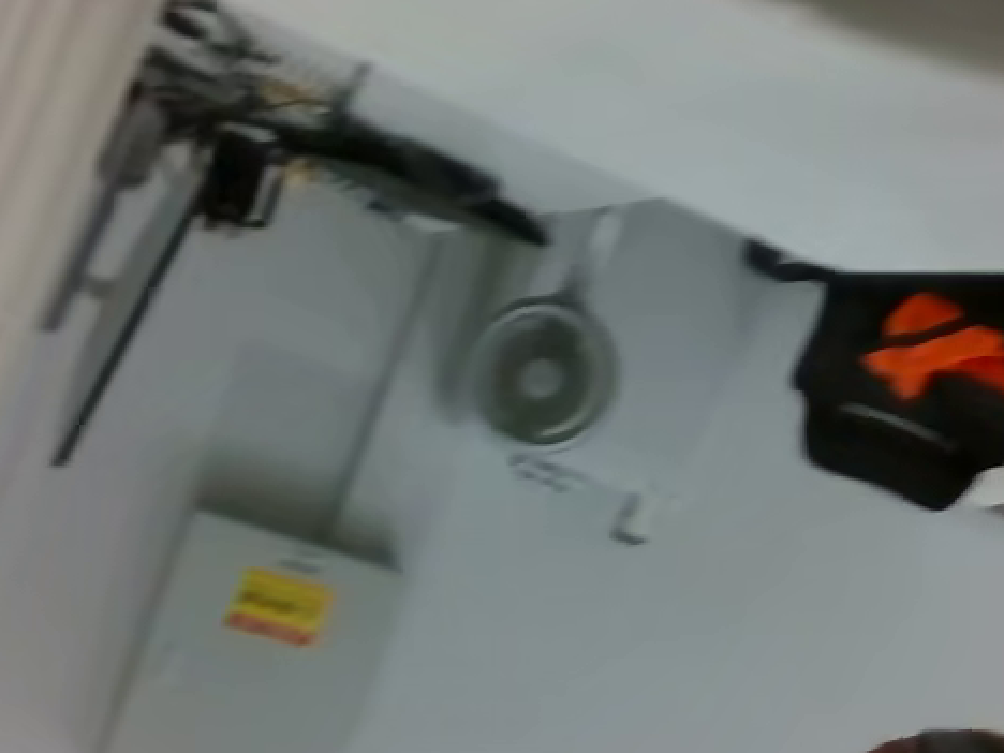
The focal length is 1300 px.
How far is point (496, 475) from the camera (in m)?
2.542
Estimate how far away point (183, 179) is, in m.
1.483
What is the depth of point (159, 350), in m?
2.394
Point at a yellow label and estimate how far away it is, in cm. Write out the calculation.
Location: (282, 608)
Edge pixels: (236, 594), (325, 619)
Span in pixels = sqrt((325 - 236)**2 + (619 - 594)**2) = 92 px
Physical span ~ 17.1 cm
Depth = focal length * physical span / span in pixels = 1300 * 17.1 / 92 = 241.6 cm
